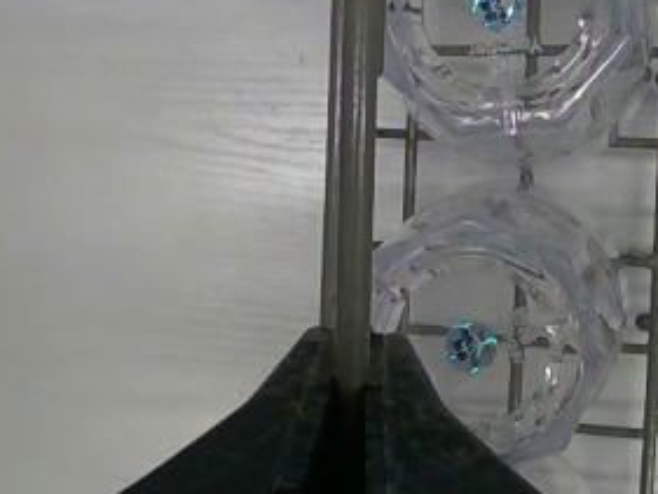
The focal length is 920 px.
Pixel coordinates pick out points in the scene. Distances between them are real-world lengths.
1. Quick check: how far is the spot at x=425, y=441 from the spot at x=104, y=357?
0.298 m.
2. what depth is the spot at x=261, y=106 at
0.362 m.
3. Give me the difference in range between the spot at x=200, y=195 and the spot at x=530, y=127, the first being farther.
0.145 m.
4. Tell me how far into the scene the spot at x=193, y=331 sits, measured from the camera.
0.370 m.
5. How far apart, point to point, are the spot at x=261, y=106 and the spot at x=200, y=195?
0.043 m.
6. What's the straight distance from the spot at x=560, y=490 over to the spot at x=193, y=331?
0.156 m.
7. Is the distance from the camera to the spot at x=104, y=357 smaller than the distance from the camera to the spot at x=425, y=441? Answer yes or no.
No.
